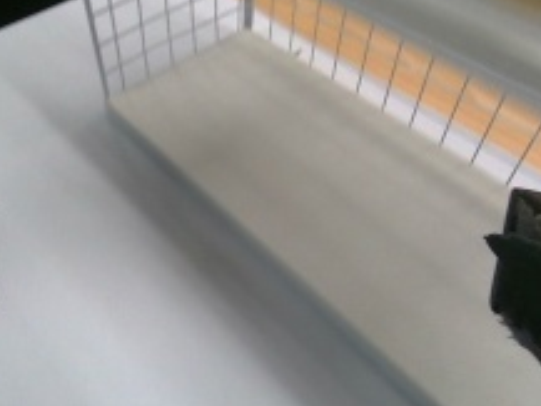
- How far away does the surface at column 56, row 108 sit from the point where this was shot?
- The estimated depth of the surface at column 56, row 108 from the camera is 0.431 metres.
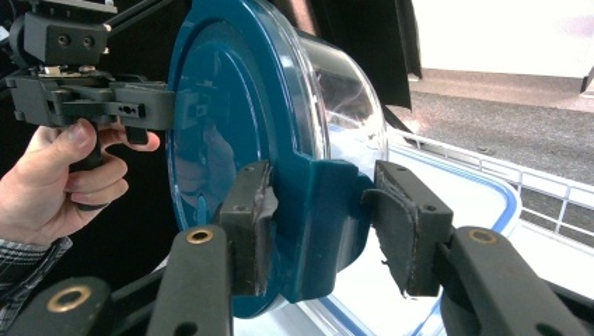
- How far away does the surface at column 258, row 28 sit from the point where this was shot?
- The estimated depth of the surface at column 258, row 28 from the camera is 0.099 metres.
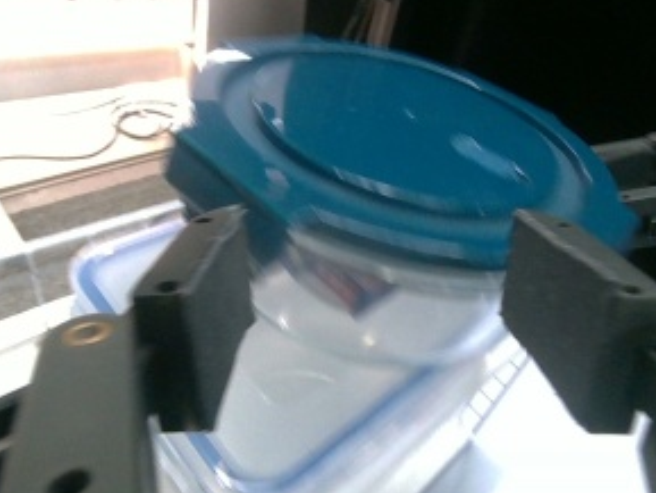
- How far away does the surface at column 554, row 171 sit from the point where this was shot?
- The estimated depth of the surface at column 554, row 171 from the camera is 0.210 metres.
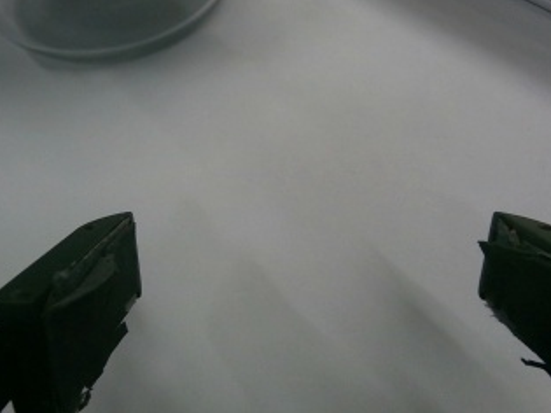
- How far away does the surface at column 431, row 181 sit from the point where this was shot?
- The estimated depth of the surface at column 431, row 181 from the camera is 0.143 metres.
